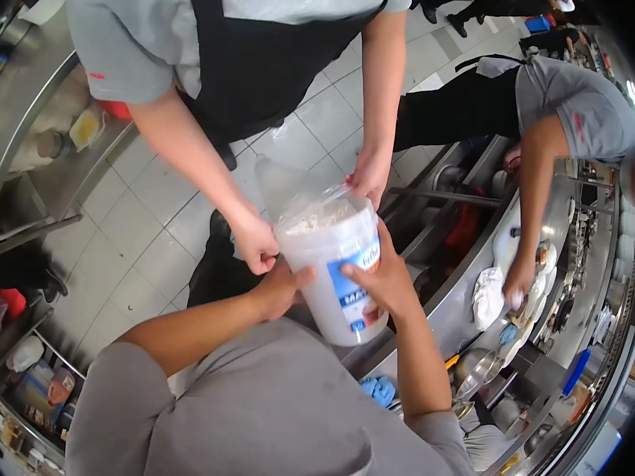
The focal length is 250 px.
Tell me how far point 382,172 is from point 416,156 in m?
1.344

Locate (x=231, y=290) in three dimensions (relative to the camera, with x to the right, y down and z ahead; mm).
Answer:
(-220, 136, 591)

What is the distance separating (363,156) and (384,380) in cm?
61.4

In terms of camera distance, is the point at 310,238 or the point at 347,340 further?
the point at 347,340

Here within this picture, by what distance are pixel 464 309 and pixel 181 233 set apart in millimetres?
1333

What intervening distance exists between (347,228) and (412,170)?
55.01 inches

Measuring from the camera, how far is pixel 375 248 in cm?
36.0

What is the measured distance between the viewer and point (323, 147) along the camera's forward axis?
1.274m

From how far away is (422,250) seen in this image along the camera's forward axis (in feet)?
3.204

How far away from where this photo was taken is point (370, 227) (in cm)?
34.7

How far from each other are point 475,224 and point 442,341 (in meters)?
0.619

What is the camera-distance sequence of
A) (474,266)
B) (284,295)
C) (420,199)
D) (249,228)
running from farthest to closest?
(420,199)
(474,266)
(284,295)
(249,228)

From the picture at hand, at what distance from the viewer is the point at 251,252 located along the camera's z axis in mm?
336

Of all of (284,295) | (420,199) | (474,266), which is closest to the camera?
(284,295)

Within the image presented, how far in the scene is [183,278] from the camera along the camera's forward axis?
117.0cm

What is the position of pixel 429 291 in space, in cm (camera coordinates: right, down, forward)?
(48.7, 22.7, 96.1)

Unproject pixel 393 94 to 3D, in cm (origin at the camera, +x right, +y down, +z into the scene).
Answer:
(12.5, -22.7, 32.6)

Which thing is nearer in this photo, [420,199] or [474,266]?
[474,266]

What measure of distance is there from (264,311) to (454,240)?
0.947m

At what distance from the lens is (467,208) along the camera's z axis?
101.3 cm

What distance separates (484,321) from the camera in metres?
0.691

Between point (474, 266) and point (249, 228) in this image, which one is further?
point (474, 266)

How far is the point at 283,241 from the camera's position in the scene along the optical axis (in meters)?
0.366
